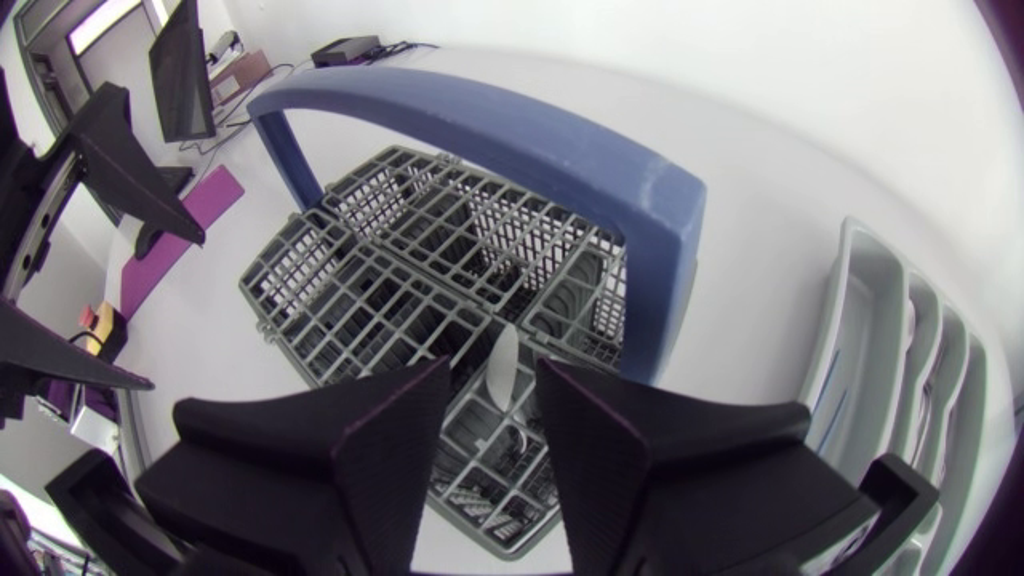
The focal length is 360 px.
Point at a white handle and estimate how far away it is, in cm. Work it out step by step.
Pixel: (500, 367)
Edges: (494, 403), (511, 325)
Apparent size = √((511 − 494)² + (403 − 325)²) = 80 px
Actual size ≈ 2.9 cm
Depth = focal length × actual size ÷ apparent size = 360 × 2.9 ÷ 80 = 13.1 cm
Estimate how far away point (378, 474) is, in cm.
4.9
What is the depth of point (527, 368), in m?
0.130
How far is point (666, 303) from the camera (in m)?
0.063
